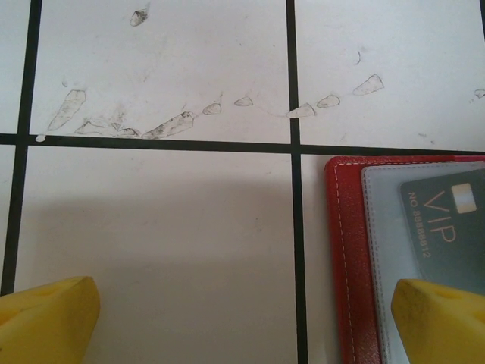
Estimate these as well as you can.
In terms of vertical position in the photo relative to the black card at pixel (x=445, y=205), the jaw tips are further down.
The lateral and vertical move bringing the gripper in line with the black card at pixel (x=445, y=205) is 78 millimeters to the right and 13 millimeters up.
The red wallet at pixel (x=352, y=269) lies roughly 42 millimeters from the fingertips.
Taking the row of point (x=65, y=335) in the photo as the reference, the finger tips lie above it.
